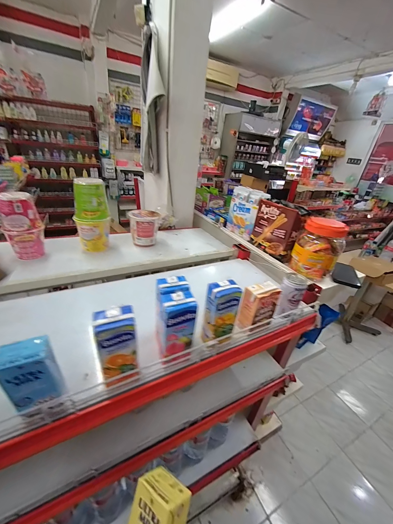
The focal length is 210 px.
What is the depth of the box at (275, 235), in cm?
77.6
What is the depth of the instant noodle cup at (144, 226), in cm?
77.3
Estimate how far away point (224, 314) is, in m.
0.37
